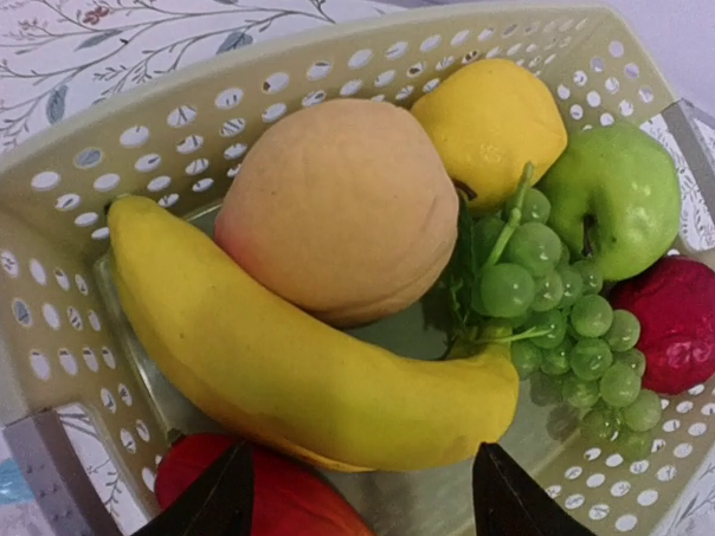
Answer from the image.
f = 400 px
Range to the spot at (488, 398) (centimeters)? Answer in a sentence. From the viewpoint of this photo, the spot at (488, 398) is 11.7 cm away.
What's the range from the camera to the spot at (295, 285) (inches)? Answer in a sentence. The spot at (295, 285) lies at roughly 4.4 in from the camera.
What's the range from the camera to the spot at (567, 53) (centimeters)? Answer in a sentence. The spot at (567, 53) is at a depth of 18.4 cm.
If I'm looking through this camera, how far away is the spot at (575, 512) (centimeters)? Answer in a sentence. In this image, the depth of the spot at (575, 512) is roughly 13.7 cm.
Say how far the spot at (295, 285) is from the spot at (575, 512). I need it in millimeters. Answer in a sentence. Between the spot at (295, 285) and the spot at (575, 512), the distance is 155 mm.
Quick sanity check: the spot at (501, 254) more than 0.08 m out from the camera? Yes
